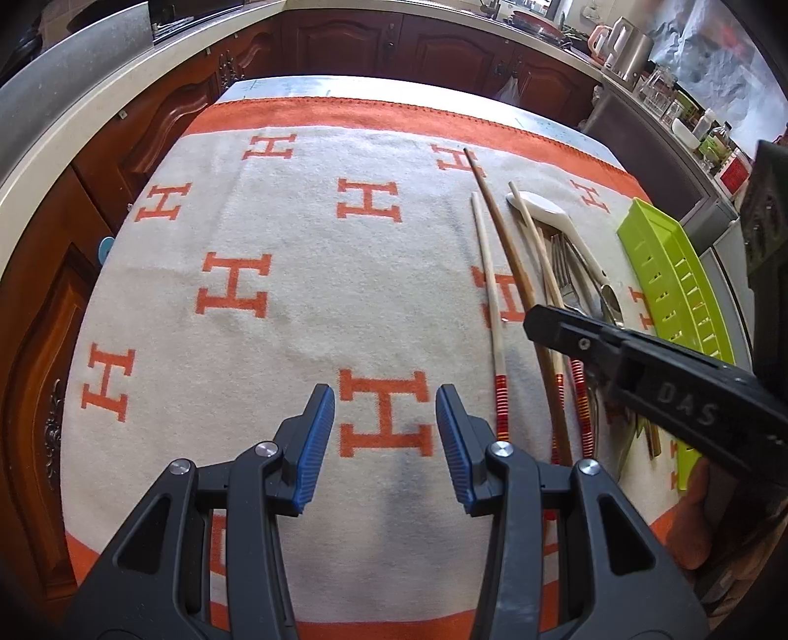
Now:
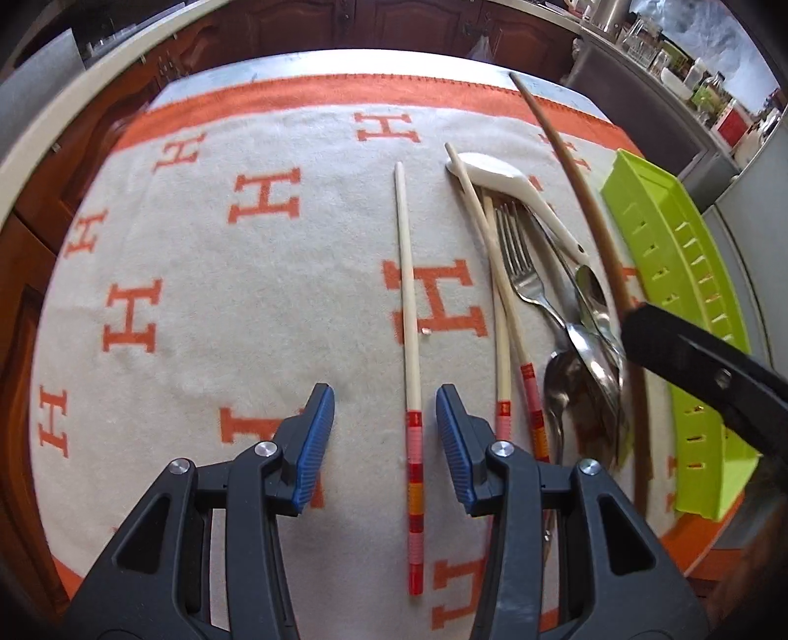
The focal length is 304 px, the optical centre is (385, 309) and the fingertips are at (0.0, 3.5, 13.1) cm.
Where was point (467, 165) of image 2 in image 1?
[525, 201]
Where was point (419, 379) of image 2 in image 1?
[504, 354]
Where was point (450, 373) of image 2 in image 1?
[522, 353]
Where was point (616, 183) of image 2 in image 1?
[631, 225]
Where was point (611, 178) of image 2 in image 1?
[626, 221]
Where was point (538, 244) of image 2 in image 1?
[574, 267]
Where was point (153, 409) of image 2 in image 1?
[263, 371]
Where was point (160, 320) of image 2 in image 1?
[273, 290]
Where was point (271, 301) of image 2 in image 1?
[387, 285]
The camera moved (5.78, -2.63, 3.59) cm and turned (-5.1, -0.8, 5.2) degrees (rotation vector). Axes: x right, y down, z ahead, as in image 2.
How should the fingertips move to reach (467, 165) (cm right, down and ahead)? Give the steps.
In image 1: (525, 201)
Lens distortion: too large to triangulate
Estimated depth: about 17.7 cm
Right of the camera: about 5.3 cm
Down from the camera: about -9.4 cm
Offset = (right, down, depth) - fingertips = (5.3, -9.4, 17.7) - (0.0, 3.5, 13.1) = (5.3, -12.9, 4.6) cm
Would the fingertips close on that exact spot? no
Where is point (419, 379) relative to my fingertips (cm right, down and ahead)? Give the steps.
In image 1: (504, 354)
Lens distortion: too large to triangulate
Estimated depth: about 13.3 cm
Right of the camera = (x - centre x) * depth / focal length = (419 - 385) * 13.3 / 304 = 1.5 cm
Down from the camera = (y - centre y) * depth / focal length = (379 - 309) * 13.3 / 304 = 3.1 cm
Offset = (right, down, depth) - fingertips = (1.5, 3.1, 13.3) - (0.0, 3.5, 13.1) = (1.5, -0.4, 0.2) cm
Would the fingertips close on that exact spot? yes
